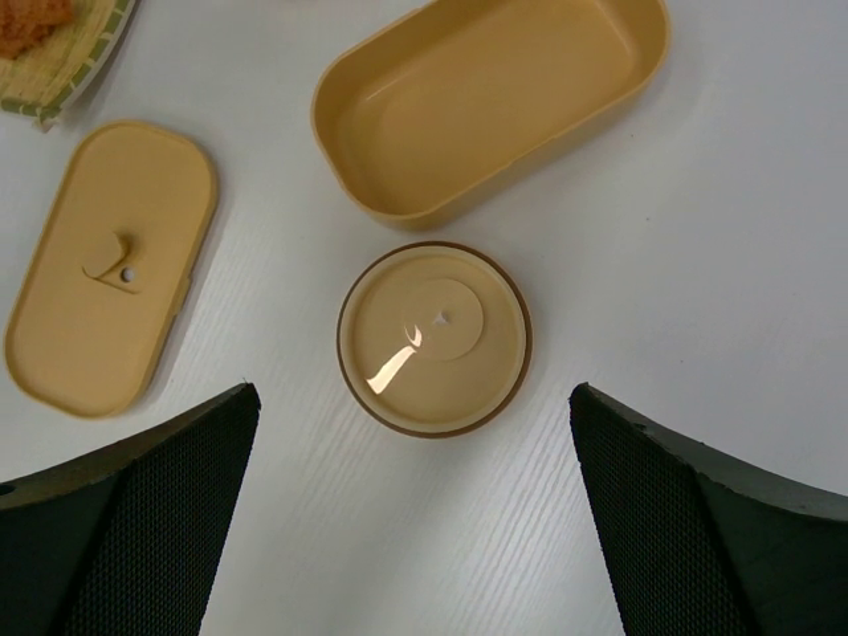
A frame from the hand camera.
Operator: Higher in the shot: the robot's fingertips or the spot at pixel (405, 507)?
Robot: The robot's fingertips
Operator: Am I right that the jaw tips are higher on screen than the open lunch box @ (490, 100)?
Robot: No
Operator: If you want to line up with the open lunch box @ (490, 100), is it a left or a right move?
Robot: Right
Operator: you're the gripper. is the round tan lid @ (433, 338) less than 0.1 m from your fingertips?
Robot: No
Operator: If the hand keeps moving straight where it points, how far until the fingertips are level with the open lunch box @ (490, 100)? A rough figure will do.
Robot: 0.22 m
